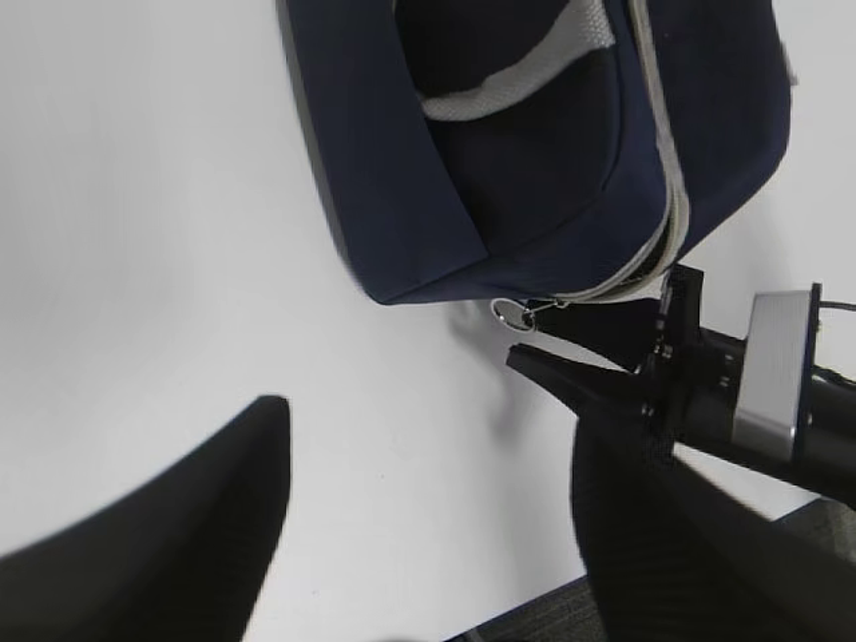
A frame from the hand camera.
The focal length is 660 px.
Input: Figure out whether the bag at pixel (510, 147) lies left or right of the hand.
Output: right
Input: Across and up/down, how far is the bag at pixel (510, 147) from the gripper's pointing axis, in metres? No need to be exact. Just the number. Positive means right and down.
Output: (0.03, -0.04)
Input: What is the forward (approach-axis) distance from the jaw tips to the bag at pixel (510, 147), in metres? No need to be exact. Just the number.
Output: 0.16
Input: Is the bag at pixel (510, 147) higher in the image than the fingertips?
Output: yes
